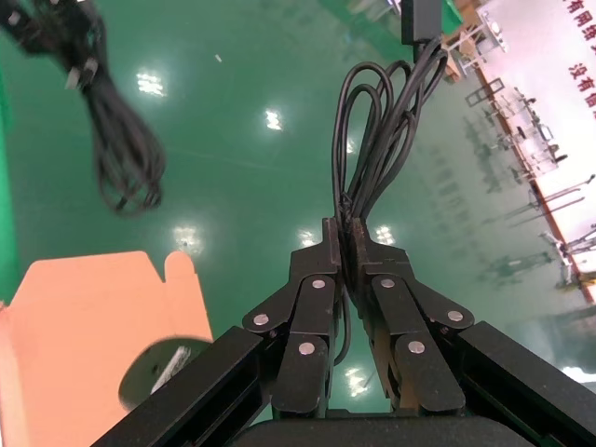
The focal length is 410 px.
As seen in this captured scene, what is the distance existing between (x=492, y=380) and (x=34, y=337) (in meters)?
0.505

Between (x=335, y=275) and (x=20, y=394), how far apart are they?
46.0 cm

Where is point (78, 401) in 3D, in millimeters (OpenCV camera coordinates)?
(-243, 199, 460)

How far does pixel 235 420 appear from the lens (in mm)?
88

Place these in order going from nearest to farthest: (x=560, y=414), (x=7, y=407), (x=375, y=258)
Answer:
(x=560, y=414)
(x=375, y=258)
(x=7, y=407)

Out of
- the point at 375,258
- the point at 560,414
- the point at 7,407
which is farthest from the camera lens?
the point at 7,407

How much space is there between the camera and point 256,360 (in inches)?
3.66

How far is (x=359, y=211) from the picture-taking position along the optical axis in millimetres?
158

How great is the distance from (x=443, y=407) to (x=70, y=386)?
1.643 feet

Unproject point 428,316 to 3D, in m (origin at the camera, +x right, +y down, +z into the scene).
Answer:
(0.032, 0.023, 0.098)

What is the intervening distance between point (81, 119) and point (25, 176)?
0.470ft

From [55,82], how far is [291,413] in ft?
2.415

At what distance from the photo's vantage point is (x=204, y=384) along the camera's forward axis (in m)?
0.081

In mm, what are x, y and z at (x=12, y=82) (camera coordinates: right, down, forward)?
(-406, -201, 600)

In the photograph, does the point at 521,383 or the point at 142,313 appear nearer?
the point at 521,383

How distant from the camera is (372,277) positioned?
0.118 meters

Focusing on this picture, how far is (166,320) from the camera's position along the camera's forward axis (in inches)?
22.39

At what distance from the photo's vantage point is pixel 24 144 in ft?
1.888

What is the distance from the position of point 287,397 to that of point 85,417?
0.484 m

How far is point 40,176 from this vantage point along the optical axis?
0.573m

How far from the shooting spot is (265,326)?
0.325 ft

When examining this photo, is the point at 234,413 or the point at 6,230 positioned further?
the point at 6,230

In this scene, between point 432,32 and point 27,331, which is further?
point 27,331
